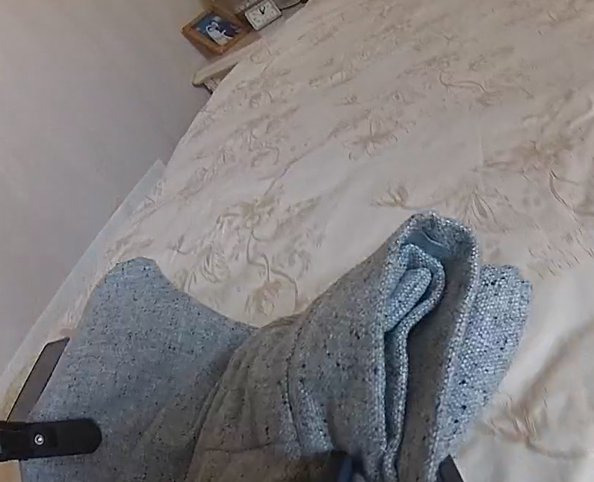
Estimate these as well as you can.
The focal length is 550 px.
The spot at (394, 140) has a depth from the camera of 57.6 centimeters.
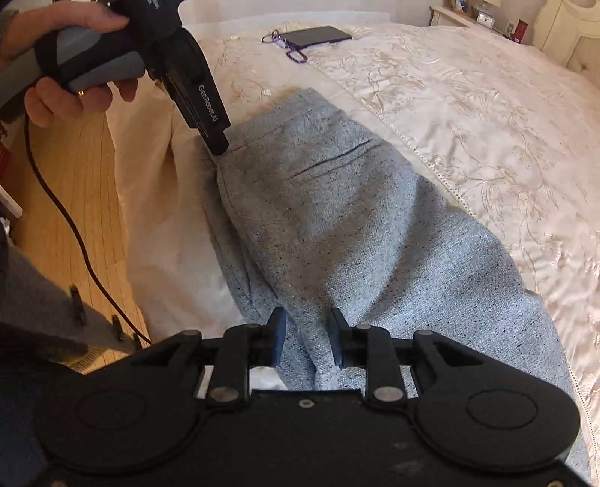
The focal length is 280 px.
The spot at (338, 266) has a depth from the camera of 16.8 centimeters.
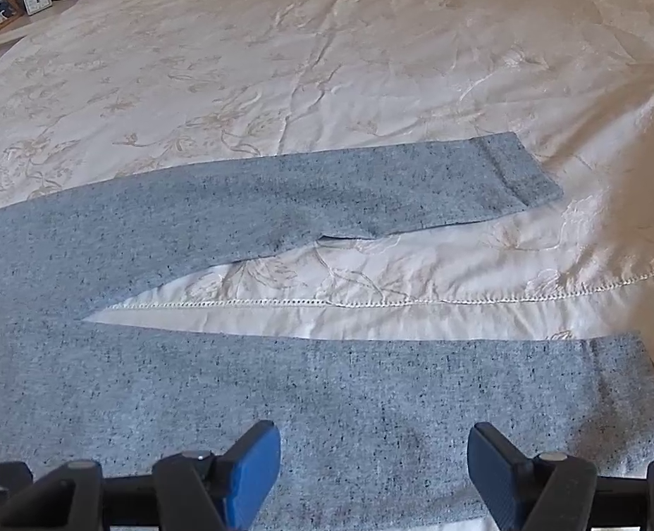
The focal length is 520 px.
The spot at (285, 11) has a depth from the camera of 102.6 centimeters.
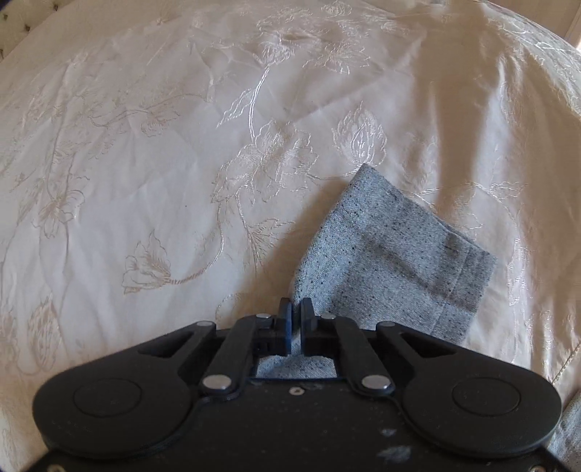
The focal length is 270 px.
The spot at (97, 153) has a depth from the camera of 19.1 centimeters.
